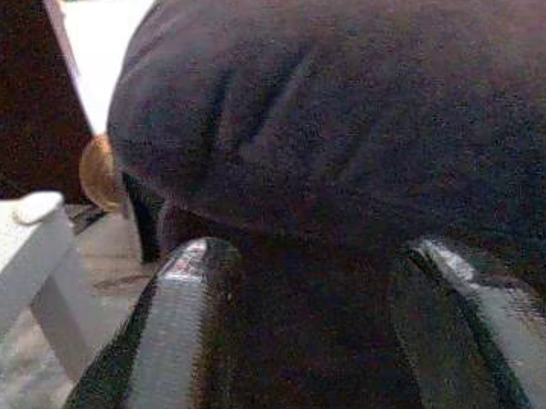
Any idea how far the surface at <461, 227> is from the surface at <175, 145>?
About 11.4 cm.
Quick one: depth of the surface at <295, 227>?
About 25.5 cm.
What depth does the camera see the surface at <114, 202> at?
About 106.0 cm.
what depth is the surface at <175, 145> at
About 24.2 cm.
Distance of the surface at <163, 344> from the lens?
About 6.7 cm.
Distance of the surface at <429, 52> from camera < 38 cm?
Yes.
